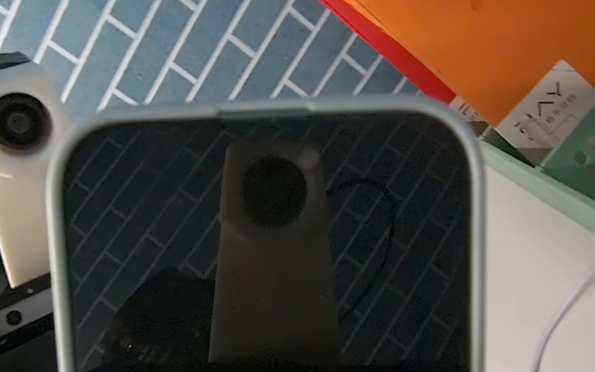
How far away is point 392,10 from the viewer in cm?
35.8

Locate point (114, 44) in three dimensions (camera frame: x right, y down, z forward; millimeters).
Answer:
(-205, -144, 541)

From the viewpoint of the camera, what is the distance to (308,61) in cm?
57.7

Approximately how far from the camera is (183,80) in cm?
56.2

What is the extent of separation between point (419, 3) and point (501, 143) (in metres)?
0.129

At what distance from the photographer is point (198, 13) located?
21.46 inches

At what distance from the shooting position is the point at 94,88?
0.550 meters

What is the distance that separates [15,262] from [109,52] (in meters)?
0.425

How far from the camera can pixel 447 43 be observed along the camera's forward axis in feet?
1.185

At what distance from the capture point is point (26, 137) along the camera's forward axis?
0.523ft

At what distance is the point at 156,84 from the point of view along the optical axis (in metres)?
0.559

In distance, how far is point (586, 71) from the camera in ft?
1.172

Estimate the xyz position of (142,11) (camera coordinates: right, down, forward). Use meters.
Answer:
(-0.170, -0.175, 0.534)

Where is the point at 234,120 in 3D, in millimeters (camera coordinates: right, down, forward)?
(-9, -8, 68)
